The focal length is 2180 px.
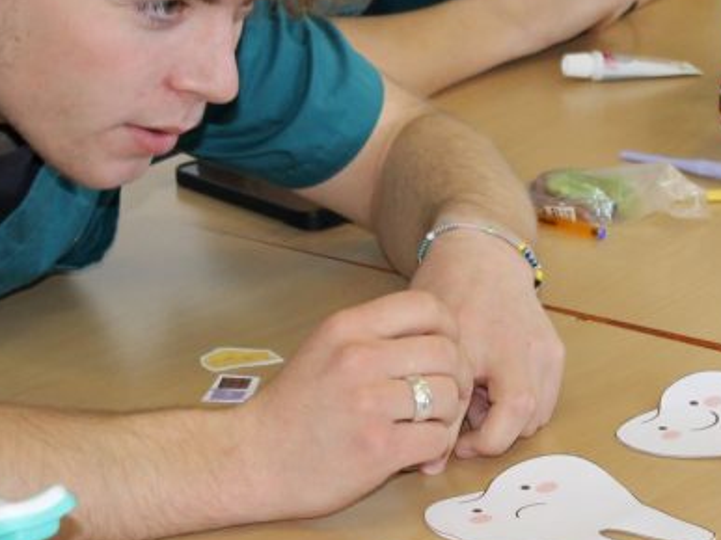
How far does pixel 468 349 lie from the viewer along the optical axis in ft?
4.80

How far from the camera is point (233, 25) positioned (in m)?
1.45

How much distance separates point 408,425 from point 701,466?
189 mm

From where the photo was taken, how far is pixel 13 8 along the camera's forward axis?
142 cm

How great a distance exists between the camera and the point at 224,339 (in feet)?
5.36

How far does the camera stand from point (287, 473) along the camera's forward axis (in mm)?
1329

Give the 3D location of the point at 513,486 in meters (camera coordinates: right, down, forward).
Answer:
(0.10, 0.14, 1.37)

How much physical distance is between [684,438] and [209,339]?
0.40 m

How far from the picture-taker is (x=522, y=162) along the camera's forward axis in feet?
6.31

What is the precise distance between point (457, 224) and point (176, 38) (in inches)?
11.7

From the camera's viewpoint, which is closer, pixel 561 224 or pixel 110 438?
pixel 110 438

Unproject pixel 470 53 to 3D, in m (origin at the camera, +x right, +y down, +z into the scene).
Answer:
(0.11, -0.21, 2.13)

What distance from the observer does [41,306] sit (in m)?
1.73

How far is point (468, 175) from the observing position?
1.70 m

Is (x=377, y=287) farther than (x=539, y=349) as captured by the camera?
Yes

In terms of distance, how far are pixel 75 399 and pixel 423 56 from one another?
69 cm

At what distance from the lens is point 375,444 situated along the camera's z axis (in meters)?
1.33

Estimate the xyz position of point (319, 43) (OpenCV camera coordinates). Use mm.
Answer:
(-34, -187, 1805)

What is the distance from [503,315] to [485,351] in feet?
0.16

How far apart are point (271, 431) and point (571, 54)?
919mm

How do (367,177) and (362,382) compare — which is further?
(367,177)
